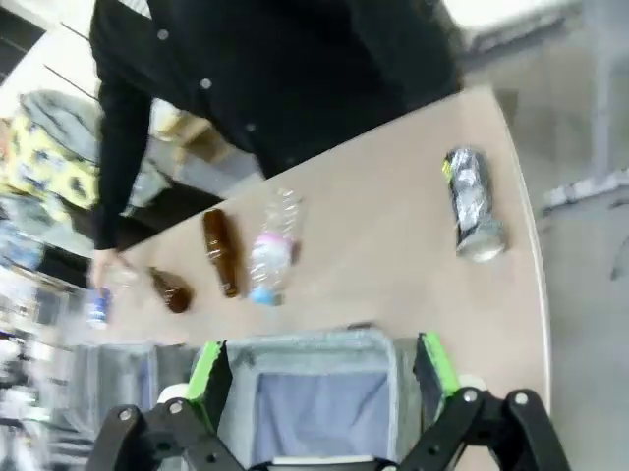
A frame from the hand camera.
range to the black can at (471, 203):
32.6 centimetres
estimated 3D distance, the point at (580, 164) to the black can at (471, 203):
107.9 centimetres
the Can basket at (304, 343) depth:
36.2 centimetres
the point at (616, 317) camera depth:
78.4 centimetres
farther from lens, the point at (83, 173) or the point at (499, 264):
The point at (83, 173)
